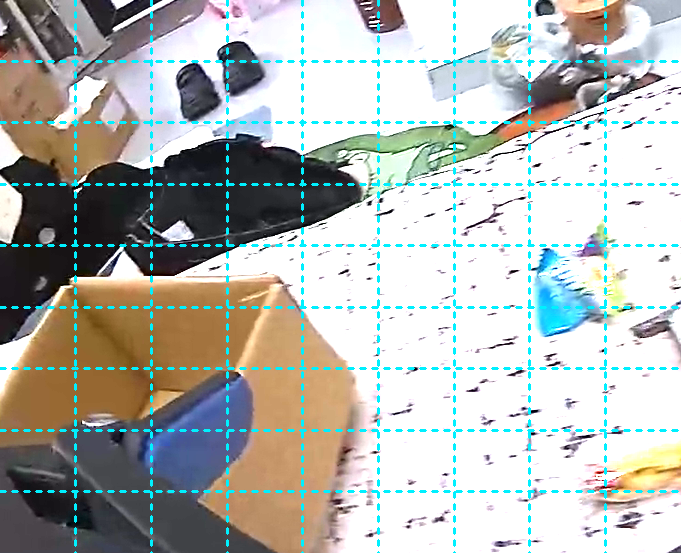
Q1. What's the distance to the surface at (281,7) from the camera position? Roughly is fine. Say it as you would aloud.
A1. two thousand two hundred thirty-one millimetres

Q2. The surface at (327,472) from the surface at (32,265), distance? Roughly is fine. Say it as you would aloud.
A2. one thousand two hundred eighty-four millimetres

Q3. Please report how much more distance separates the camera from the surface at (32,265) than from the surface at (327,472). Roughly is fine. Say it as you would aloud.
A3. one thousand ninety-four millimetres

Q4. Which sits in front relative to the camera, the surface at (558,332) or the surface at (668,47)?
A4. the surface at (558,332)

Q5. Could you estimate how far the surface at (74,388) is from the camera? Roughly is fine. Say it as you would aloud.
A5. three hundred eighty millimetres

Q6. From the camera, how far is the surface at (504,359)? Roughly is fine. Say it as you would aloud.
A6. three hundred thirty-one millimetres

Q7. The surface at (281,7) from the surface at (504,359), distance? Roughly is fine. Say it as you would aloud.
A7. two thousand one hundred forty millimetres

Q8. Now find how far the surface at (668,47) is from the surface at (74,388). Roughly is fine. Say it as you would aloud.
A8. one thousand two hundred forty-one millimetres

